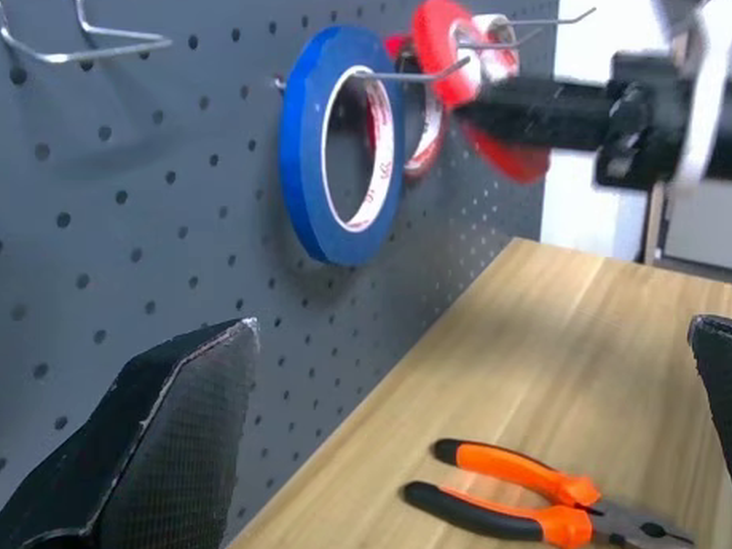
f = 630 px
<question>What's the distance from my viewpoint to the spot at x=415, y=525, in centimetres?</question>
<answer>34.2cm</answer>
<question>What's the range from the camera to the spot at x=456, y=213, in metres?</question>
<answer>0.513m</answer>
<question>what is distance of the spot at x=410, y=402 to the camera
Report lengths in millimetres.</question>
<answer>430mm</answer>
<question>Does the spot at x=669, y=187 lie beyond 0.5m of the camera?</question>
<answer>no</answer>
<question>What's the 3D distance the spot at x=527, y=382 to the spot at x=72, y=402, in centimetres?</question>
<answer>30.5cm</answer>
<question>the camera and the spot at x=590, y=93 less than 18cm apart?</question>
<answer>no</answer>
